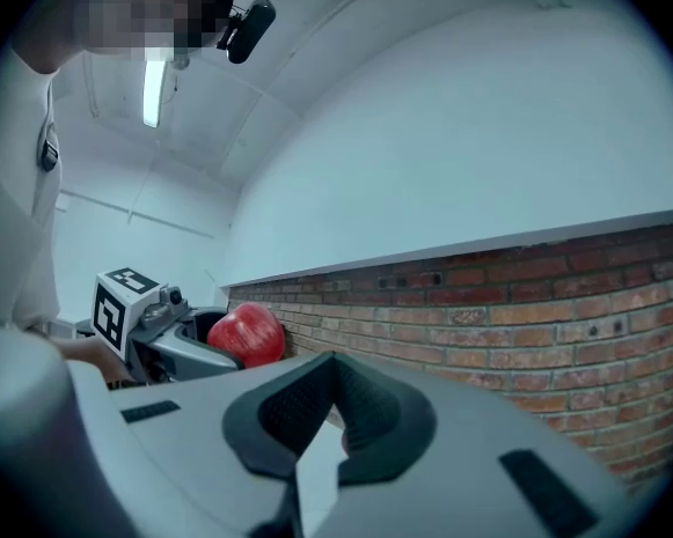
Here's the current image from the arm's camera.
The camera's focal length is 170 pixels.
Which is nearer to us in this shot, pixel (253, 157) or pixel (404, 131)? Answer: pixel (404, 131)
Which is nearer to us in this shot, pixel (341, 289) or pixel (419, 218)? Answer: pixel (419, 218)
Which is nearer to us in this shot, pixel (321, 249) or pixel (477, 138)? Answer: pixel (477, 138)
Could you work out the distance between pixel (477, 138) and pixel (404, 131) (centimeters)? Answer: 26.5 cm
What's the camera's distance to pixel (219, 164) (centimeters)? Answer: 195.8 cm
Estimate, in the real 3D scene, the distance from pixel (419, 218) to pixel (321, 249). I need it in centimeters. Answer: 37.8 cm
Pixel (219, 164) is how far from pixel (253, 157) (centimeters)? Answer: 55.0 cm
